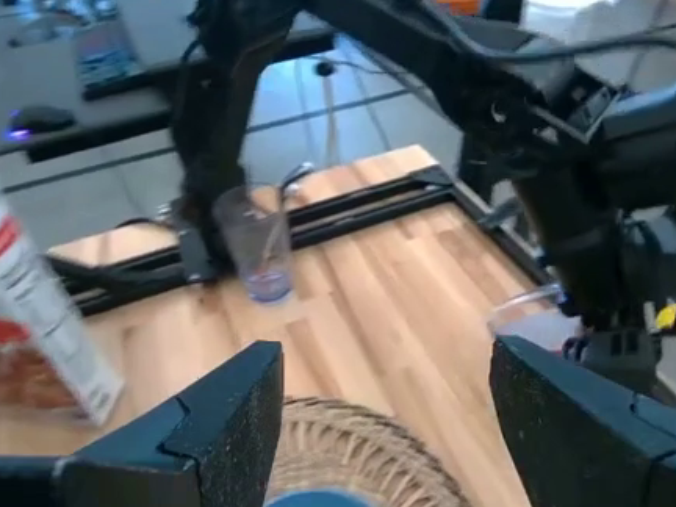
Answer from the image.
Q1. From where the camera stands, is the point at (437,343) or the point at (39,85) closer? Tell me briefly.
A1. Going with the point at (437,343).

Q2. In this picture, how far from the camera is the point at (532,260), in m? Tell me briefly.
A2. Roughly 0.686 m.

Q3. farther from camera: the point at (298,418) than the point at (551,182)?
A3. Yes.

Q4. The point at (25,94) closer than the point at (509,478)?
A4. No.

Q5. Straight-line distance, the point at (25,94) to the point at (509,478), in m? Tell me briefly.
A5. Just about 1.205 m.

